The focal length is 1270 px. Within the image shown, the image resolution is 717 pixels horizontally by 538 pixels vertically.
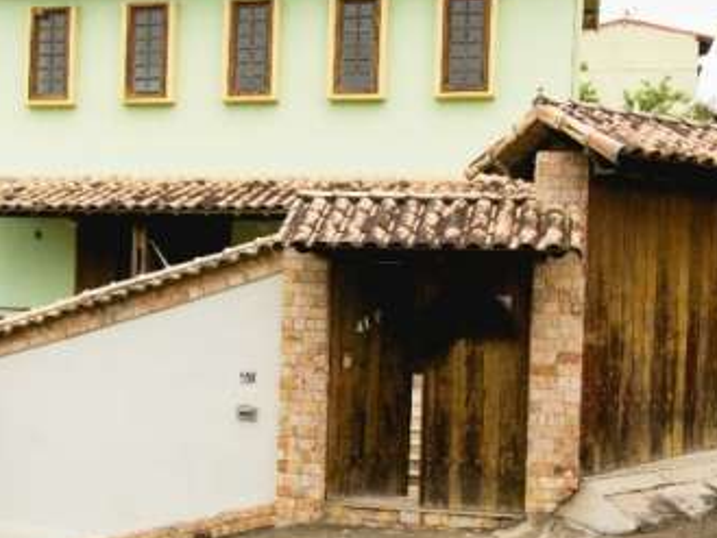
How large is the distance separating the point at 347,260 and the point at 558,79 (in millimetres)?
6473

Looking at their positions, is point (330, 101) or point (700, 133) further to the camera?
point (330, 101)

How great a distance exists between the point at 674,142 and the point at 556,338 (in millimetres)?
1941

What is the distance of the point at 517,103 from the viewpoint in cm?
1669

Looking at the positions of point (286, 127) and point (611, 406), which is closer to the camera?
point (611, 406)

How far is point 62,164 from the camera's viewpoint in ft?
59.2

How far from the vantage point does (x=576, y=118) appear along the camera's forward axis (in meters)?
10.2

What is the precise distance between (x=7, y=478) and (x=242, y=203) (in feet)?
16.6

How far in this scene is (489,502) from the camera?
10549mm

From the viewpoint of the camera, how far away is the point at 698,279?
11519 millimetres

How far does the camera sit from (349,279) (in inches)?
436

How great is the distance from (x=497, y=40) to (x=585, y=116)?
6.48m

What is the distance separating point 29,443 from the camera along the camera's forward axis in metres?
12.0

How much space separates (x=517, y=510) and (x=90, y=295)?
441 centimetres

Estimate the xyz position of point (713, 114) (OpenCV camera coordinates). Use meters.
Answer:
(10.05, -4.37, 36.99)

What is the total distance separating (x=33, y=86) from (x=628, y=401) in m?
10.8

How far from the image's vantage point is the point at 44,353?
1201 cm

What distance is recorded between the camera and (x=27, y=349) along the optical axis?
1206 cm

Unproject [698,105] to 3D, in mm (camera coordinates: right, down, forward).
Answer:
(9605, -4613, 36902)

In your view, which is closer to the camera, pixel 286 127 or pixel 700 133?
pixel 700 133

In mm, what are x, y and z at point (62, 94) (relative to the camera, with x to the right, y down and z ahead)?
(-4249, -2501, 18062)
